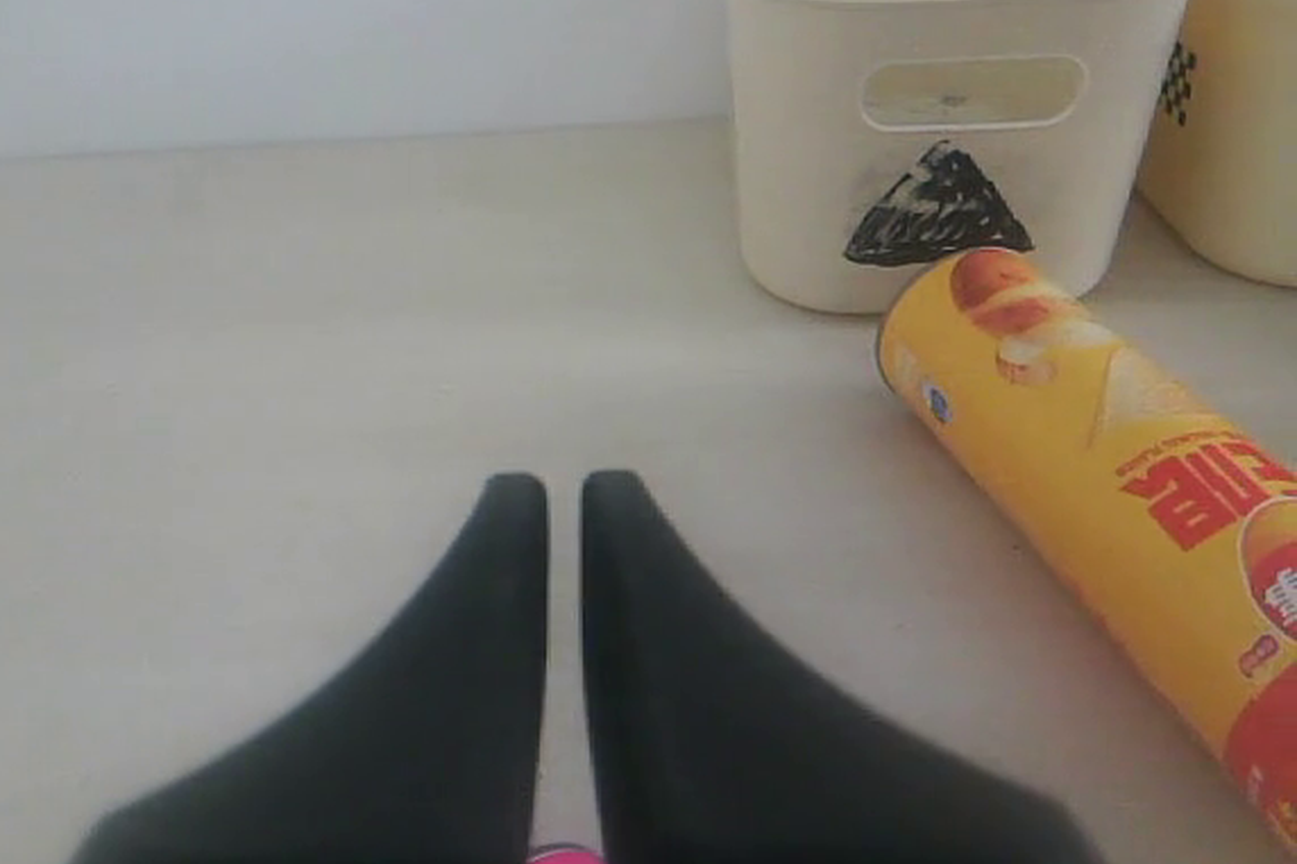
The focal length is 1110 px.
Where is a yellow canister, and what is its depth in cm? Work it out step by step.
Location: (1116, 479)
Edges: (1075, 592), (1252, 440)
Span in the image = √((1252 − 1075)² + (592 − 440)²) = 233 px
Actual span ≈ 6.2 cm
Distance from the camera = focal length × actual span ÷ span in the image = 1110 × 6.2 ÷ 233 = 29.5 cm
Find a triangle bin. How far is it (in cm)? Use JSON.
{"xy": [958, 26], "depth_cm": 39.7}
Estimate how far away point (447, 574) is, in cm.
9.2
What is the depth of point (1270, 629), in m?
0.26
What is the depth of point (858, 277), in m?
0.47
